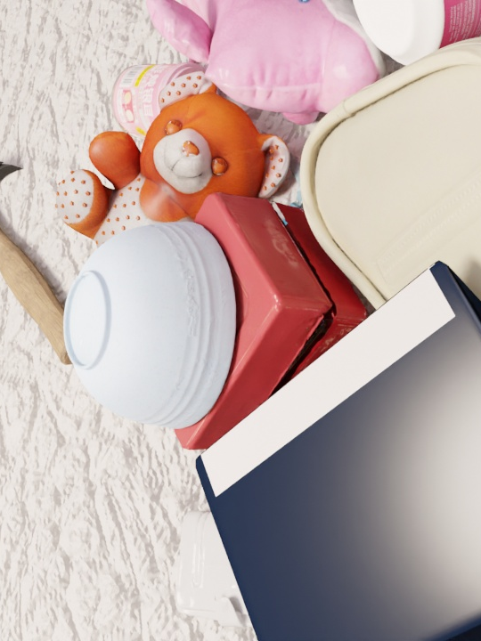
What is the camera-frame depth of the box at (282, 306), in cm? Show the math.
Opposite edges: (212, 194), (212, 444)
Physical span across the line of sight ≈ 18.2 cm
Span in the image = 444 - 194 = 250 px
Focal length ≈ 820 px
Depth = focal length * physical span / span in the image = 820 * 18.2 / 250 = 59.7 cm
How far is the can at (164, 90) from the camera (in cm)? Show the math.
Opposite edges: (118, 124), (198, 64)
Physical span across the line of sight ≈ 8.9 cm
Span in the image = sqrt((198 - 118)^2 + (124 - 64)^2) = 100 px
Depth = focal length * physical span / span in the image = 820 * 8.9 / 100 = 73.0 cm
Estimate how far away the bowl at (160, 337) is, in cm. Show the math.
Opposite edges: (157, 223), (157, 426)
Physical span across the line of sight ≈ 14.2 cm
Span in the image = 426 - 223 = 203 px
Depth = focal length * physical span / span in the image = 820 * 14.2 / 203 = 57.4 cm
